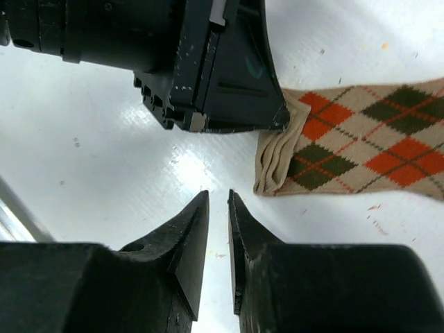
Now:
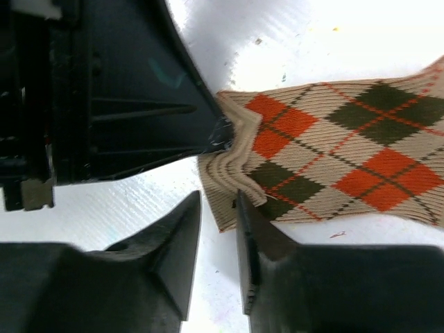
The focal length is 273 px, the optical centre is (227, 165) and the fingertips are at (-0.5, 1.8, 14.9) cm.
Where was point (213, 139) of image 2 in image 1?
[275, 120]
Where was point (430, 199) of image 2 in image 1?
[442, 179]
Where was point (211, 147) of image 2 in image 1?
[273, 126]
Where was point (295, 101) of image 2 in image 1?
[337, 98]
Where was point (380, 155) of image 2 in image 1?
[403, 142]
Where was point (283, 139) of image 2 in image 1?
[326, 126]
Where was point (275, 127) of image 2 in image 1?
[321, 117]
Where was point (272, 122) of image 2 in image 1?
[319, 113]
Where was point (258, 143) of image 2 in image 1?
[306, 129]
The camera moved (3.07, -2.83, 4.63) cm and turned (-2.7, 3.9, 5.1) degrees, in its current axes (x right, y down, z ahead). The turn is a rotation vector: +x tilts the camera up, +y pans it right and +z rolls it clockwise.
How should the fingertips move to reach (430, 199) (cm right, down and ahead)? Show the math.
In image 1: (442, 179)
Lens distortion: small
With the camera's turn undone = (442, 179) rotated by (2.7, -3.9, -5.1) degrees = (413, 148)
Shift in y = 148 - 199 = -51 px
Pixels from centre = 148 - 165 = -17 px
Depth = (focal length × move down - pixels from centre × move ahead) / shift = (273 × (-2.83) - (-17) × 4.63) / (-51) = (-772.59 - (-78.71)) / (-51) = -693.88 / (-51) = 13.6 cm
Right of the camera = (x - centre x) × depth / focal length = (430 - 227) × 13.6 / 273 = 10.1 cm
Down from the camera = (y - centre y) × depth / focal length = (199 - 165) × 13.6 / 273 = 1.7 cm
Offset = (right, down, depth) - fingertips = (10.1, 1.7, 13.6) - (-0.5, 1.8, 14.9) = (10.6, -0.1, -1.3) cm
Between the fingers? no
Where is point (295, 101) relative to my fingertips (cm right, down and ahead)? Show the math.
In image 1: (337, 98)
Lens distortion: small
With the camera's turn undone = (337, 98) rotated by (2.7, -3.9, -5.1) degrees = (310, 77)
Shift in y = 77 - 101 = -24 px
Pixels from centre = 77 - 165 = -88 px
Depth = (focal length × move down - pixels from centre × move ahead) / shift = (273 × (-2.83) - (-88) × 4.63) / (-24) = (-772.59 - (-407.44)) / (-24) = -365.15 / (-24) = 15.2 cm
Right of the camera = (x - centre x) × depth / focal length = (295 - 227) × 15.2 / 273 = 3.8 cm
Down from the camera = (y - centre y) × depth / focal length = (101 - 165) × 15.2 / 273 = -3.6 cm
Offset = (right, down, depth) - fingertips = (3.8, -3.6, 15.2) - (-0.5, 1.8, 14.9) = (4.3, -5.4, 0.3) cm
Between the fingers? no
